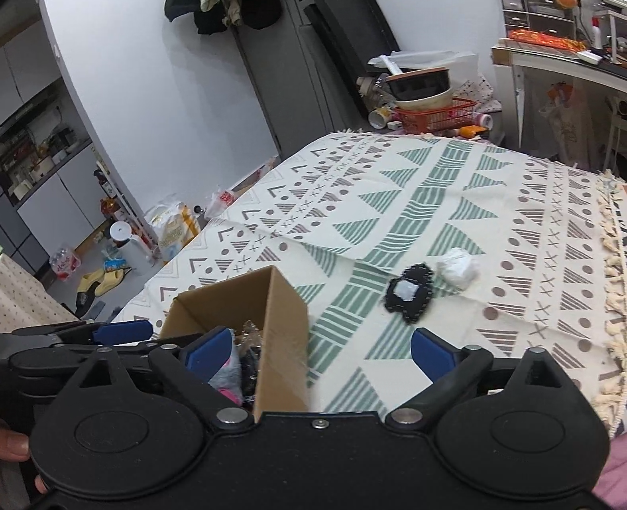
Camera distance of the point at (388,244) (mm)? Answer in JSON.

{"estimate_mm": 424}

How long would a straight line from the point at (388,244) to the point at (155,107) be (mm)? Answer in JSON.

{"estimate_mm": 1347}

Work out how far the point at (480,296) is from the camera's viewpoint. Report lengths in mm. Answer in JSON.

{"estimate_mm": 302}

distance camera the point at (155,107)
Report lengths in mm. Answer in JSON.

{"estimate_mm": 1170}

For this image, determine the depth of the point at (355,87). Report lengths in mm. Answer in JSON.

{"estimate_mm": 793}

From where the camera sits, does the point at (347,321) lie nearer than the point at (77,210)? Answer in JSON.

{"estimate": true}

